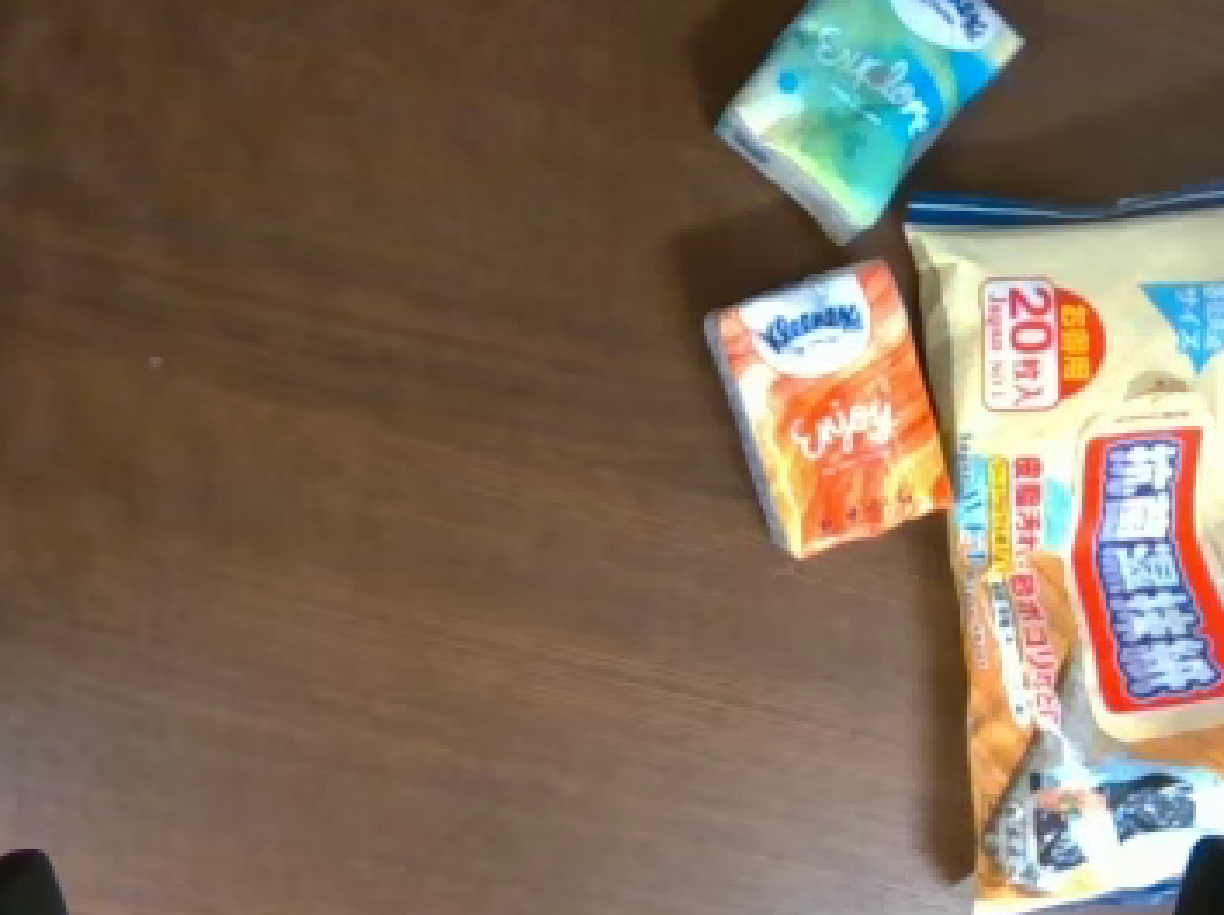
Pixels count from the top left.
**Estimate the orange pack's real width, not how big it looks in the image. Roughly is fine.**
Around 5 cm.

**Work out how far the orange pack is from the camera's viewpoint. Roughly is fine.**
Around 31 cm.

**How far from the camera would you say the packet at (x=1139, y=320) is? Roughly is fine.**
Around 32 cm.

